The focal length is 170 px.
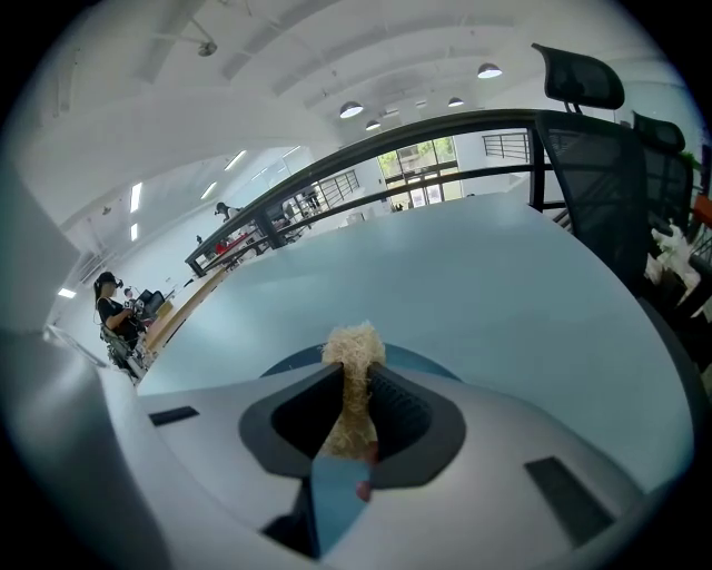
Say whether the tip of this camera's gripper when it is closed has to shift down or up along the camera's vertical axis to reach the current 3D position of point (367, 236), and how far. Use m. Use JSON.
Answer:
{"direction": "up", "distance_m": 0.162}

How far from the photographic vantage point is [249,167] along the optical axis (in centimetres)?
406.1

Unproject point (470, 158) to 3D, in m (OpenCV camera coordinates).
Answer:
(3.889, -4.051, 4.324)

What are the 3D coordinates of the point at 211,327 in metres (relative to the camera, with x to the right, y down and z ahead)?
(-0.400, 0.141, 0.366)

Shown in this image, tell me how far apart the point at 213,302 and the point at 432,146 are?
6.966m

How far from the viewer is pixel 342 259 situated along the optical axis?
0.385 metres

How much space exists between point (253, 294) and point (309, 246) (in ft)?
0.802

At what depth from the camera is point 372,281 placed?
279 millimetres

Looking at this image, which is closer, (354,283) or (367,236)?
(354,283)

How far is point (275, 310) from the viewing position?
1.047 ft

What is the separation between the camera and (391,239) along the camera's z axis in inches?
14.72

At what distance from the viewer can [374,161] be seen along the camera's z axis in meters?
5.526

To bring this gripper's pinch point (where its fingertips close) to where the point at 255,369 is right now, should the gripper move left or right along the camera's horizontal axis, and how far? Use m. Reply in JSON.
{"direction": "left", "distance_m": 0.144}

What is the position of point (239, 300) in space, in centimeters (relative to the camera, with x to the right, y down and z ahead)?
(-34.5, 6.8, 43.3)

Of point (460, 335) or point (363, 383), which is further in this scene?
point (460, 335)

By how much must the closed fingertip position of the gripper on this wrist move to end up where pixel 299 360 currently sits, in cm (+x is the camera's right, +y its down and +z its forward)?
(-5.3, 3.6, 5.5)

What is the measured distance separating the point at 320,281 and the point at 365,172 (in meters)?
6.844

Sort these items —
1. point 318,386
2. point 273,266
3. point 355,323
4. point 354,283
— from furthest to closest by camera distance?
point 273,266, point 354,283, point 355,323, point 318,386

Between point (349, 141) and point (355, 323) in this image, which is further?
point (349, 141)

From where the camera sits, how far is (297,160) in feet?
13.860

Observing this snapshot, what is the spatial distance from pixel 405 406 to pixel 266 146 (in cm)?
427.7

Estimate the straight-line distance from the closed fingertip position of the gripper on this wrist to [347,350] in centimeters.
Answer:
0.4

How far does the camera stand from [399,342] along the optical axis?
0.563 feet

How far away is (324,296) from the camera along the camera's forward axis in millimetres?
292

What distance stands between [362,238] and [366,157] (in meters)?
0.408

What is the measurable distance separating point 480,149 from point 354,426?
23.914 ft

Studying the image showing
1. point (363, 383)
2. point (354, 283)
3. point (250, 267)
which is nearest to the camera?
point (363, 383)
